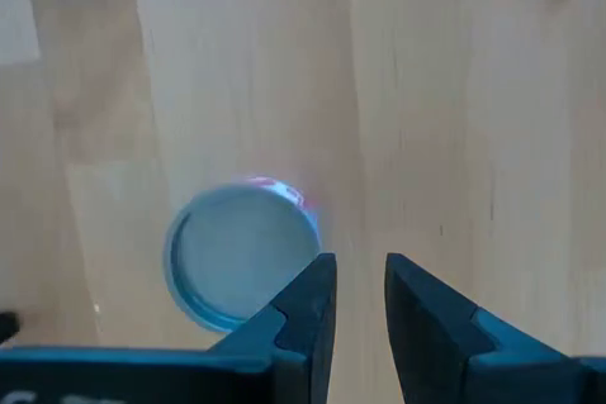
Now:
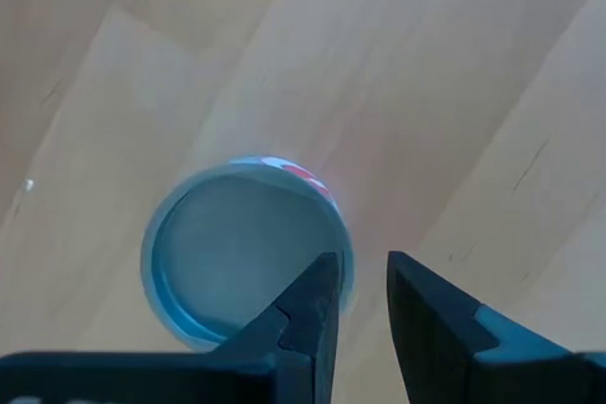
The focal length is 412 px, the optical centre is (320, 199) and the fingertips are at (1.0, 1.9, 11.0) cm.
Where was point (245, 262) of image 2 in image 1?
[251, 264]
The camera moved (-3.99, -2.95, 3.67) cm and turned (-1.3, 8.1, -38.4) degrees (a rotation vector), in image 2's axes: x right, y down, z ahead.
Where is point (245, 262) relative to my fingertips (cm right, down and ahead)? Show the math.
Match in image 1: (251, 264)
Lens distortion: small
With the camera's turn undone = (251, 264) rotated by (1.3, -8.1, 38.4) degrees = (170, 179)
Disparity in y = 179 − 262 = -83 px
Pixels from centre = 179 − 199 = -20 px
Depth = (focal length × move down − pixels from centre × move ahead) ÷ disparity = (412 × (-2.95) − (-20) × 3.67) ÷ (-83) = (-1215.4 − (-73.4)) ÷ (-83) = -1142 ÷ (-83) = 13.8 cm
Right of the camera = (x − centre x) × depth ÷ focal length = (245 − 320) × 13.8 ÷ 412 = -2.5 cm
Down from the camera = (y − centre y) × depth ÷ focal length = (262 − 199) × 13.8 ÷ 412 = 2.1 cm
From the fingertips = (right, down, depth) − fingertips = (-2.5, 2.1, 13.8) − (1.0, 1.9, 11.0) = (-3.5, 0.2, 2.8) cm
Between the fingers? no
